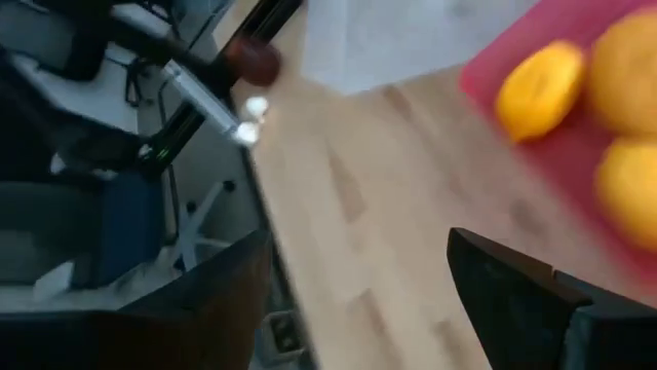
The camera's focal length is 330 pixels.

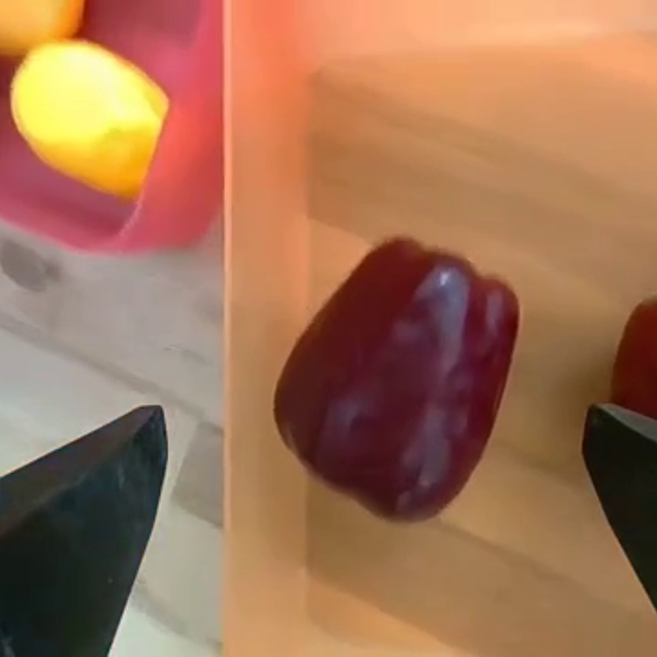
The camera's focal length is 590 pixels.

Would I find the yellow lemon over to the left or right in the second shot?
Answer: Left
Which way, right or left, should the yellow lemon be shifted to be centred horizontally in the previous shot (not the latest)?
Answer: Left
